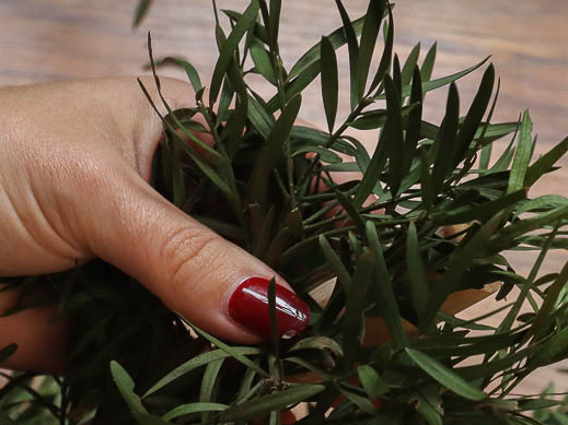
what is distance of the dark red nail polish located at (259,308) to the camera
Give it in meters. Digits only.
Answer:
0.360
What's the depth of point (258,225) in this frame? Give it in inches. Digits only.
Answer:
14.4
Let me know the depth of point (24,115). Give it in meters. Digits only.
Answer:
0.414
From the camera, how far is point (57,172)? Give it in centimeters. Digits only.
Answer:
40.0
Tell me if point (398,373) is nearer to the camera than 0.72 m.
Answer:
Yes.
